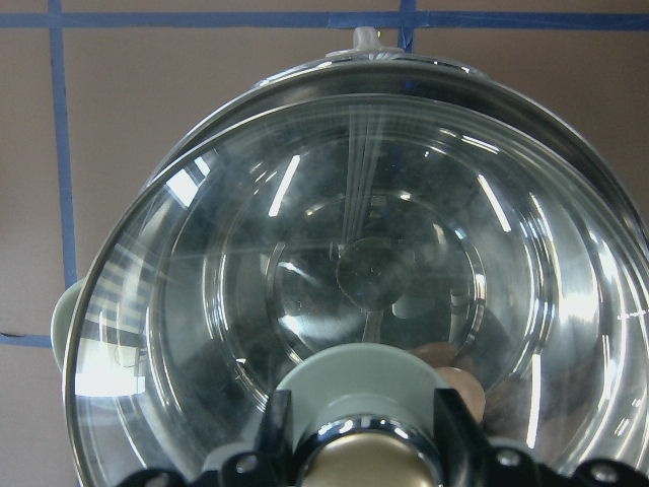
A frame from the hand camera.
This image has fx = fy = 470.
Q: Which one is less deep in the scene, the point at column 208, row 186 or the point at column 510, row 49?
A: Looking at the point at column 208, row 186 and the point at column 510, row 49, what sits nearer the lens is the point at column 208, row 186.
Q: i need the depth for the point at column 574, row 179
No need to be exact.
A: From the viewpoint of this photo, the point at column 574, row 179 is 7 inches away.
Q: I want to know how far the point at column 617, row 325 is from the point at column 208, row 186. No need to be exact.
A: The straight-line distance between the point at column 617, row 325 and the point at column 208, row 186 is 7 inches.
Q: How far is the point at column 617, row 325 from me, looking through this camera? No need to be exact.
A: The point at column 617, row 325 appears at a camera distance of 7 inches.
Q: The point at column 574, row 179 is how far from the point at column 3, row 146? No need to be exact.
A: The estimated distance from the point at column 574, row 179 to the point at column 3, row 146 is 15 inches.
